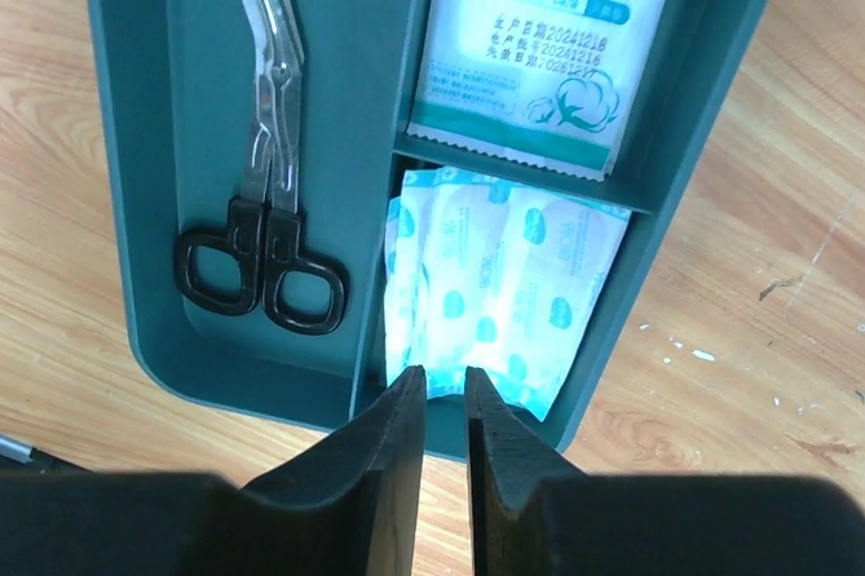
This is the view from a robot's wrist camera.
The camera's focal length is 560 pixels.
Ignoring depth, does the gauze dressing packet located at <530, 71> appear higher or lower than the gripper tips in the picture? higher
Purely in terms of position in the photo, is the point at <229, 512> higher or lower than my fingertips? lower
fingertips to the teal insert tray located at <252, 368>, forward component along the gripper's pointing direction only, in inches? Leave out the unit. 1.6
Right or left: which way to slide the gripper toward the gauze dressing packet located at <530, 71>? right
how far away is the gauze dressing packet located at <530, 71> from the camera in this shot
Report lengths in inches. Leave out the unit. 5.9
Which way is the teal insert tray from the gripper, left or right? left
